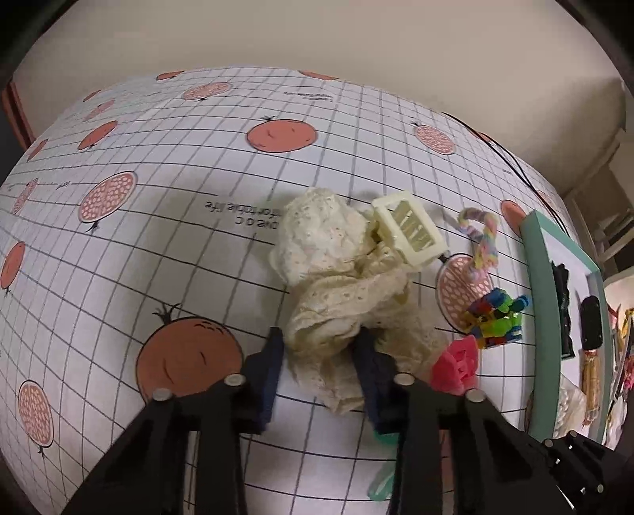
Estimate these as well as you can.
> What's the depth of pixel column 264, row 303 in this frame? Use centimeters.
~13.6 centimeters
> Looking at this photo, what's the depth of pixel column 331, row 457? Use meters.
~0.103 meters
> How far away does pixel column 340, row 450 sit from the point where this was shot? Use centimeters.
~10.5 centimeters
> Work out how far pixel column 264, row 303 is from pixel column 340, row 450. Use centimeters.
~9.4 centimeters
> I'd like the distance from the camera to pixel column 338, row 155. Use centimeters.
~20.1 centimeters
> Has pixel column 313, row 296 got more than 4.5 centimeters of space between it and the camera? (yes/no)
yes
